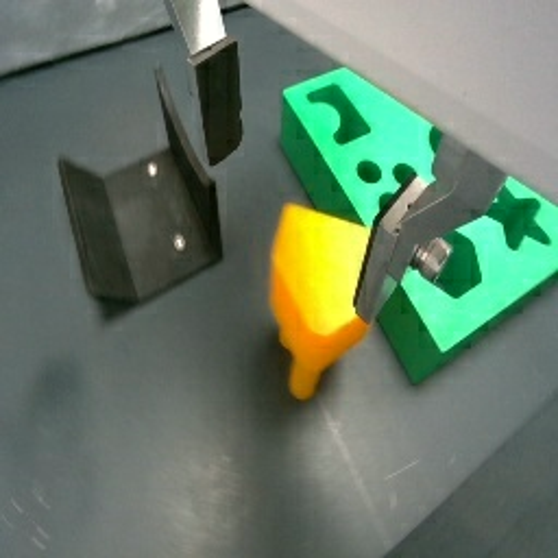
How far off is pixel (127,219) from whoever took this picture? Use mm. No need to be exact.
312 millimeters
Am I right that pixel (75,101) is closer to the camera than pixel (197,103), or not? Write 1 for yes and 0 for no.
0
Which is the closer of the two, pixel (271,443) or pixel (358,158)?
pixel (271,443)
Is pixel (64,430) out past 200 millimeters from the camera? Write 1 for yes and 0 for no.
1
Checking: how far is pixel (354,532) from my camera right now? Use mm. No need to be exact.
223 millimeters
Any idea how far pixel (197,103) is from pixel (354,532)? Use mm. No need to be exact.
217 millimeters
